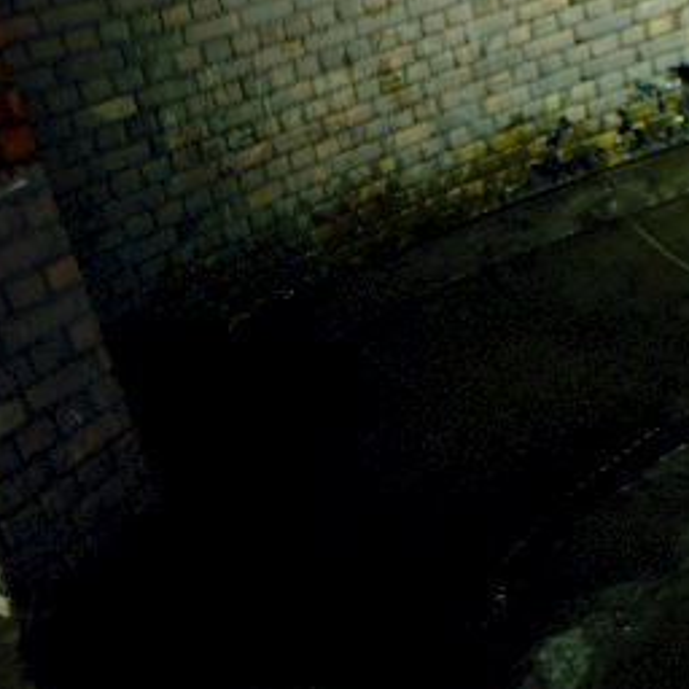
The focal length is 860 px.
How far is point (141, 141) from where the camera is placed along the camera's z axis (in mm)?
3534

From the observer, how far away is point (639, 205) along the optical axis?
5.05 meters

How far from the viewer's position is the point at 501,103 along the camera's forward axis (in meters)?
4.79

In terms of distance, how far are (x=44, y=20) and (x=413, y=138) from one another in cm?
199

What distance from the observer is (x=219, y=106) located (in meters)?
3.85

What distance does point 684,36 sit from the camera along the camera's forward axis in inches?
197

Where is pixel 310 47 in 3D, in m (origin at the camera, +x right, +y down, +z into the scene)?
(-0.21, -1.35, 4.19)

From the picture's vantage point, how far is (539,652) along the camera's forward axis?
251cm

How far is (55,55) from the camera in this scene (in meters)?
3.21

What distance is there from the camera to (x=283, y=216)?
13.5 ft

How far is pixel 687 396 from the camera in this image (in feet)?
11.7

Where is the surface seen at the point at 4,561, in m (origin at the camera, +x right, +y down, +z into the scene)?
(-0.90, 0.57, 2.09)

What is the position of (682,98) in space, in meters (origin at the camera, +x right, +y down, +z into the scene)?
(1.61, -1.22, 5.08)
